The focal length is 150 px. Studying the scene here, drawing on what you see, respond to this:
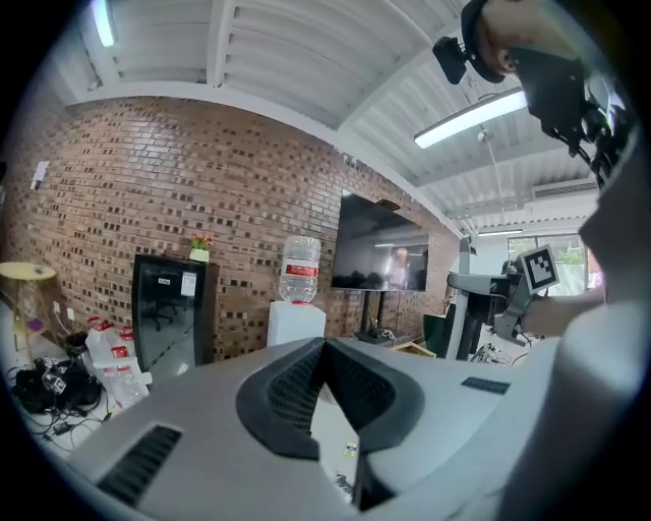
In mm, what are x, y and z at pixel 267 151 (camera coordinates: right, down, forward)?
(-543, -977, 1174)

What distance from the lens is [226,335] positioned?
3.268 feet

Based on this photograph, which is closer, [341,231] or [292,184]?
[341,231]

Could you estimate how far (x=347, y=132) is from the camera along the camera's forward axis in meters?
1.738

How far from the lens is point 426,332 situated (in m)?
2.070

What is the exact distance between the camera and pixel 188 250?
0.886 meters

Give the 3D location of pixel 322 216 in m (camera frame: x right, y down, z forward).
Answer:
(-0.039, -0.413, 1.455)

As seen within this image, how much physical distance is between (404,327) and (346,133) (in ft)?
9.686

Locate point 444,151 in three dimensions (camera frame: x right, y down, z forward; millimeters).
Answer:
(1783, -1645, 1715)

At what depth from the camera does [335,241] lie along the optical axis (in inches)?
59.87

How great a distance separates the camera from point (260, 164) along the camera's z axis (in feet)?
3.774

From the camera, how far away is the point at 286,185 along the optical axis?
4.166ft

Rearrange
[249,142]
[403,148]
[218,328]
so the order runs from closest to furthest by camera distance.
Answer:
[218,328]
[249,142]
[403,148]

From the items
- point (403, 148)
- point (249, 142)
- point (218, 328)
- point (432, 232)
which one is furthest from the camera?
point (432, 232)

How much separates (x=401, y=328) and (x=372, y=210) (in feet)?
6.246

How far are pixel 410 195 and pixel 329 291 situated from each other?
2.164m

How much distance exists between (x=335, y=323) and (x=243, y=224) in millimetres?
1253

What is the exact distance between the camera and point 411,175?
2473 mm

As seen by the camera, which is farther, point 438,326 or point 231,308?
point 438,326

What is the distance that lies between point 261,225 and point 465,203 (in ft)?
14.447

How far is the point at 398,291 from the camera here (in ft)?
4.501

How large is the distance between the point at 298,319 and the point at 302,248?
1.416 feet
